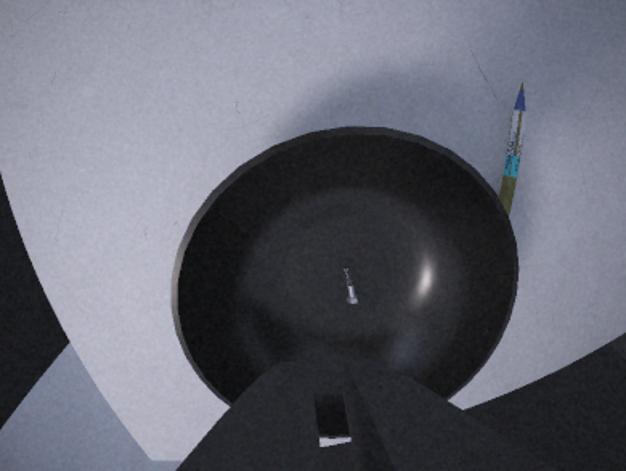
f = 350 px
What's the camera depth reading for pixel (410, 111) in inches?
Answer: 6.9 in.
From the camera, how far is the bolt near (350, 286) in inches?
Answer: 7.7 in.
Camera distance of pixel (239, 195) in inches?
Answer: 6.0 in.
